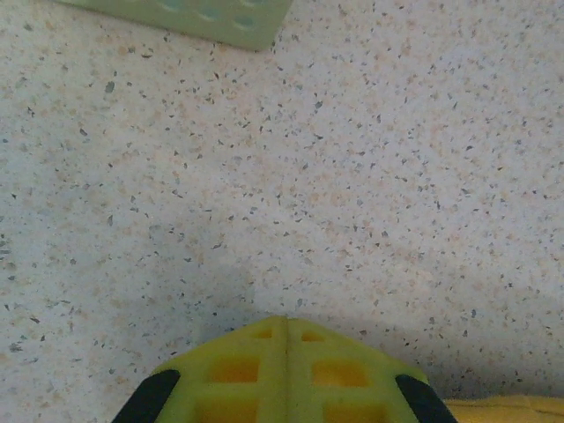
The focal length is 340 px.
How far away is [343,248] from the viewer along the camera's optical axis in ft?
0.55

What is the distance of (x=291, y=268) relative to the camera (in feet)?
0.52

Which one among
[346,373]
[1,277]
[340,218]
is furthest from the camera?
[340,218]

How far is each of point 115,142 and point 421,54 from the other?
166 millimetres

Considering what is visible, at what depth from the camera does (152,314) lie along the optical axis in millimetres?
142

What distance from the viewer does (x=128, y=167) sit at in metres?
0.14

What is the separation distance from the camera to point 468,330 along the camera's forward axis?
0.596 ft

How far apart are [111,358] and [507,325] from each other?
0.20 m

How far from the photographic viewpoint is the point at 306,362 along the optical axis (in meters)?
0.07

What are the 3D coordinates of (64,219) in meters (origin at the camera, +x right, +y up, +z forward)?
(-0.087, -0.004, 0.137)

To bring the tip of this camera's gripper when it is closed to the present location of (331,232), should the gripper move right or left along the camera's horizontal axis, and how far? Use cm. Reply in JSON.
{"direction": "right", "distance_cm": 2.3}

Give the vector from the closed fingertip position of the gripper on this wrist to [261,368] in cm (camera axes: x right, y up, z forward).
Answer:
(-0.5, 0.3, -2.5)

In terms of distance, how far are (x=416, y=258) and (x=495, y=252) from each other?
0.172 ft

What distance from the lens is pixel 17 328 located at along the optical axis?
0.13m

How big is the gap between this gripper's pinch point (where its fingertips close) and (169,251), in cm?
7.4

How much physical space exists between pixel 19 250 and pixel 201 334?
0.08 metres

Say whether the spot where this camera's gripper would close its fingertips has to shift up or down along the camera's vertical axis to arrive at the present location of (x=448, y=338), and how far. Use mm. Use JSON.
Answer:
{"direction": "down", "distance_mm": 33}

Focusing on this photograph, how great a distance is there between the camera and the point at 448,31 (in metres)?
0.20

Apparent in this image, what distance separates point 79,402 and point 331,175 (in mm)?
143

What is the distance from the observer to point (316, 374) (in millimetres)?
71

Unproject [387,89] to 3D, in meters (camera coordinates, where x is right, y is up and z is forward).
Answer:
(0.056, 0.065, 0.182)

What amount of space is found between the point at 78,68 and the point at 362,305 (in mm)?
166

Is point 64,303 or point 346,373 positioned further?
point 64,303

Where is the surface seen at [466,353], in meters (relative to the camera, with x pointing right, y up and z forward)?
(0.098, -0.076, 0.180)

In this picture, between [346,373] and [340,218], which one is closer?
[346,373]

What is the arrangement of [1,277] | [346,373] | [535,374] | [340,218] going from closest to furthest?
[346,373] < [1,277] < [340,218] < [535,374]

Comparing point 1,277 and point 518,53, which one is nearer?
point 1,277
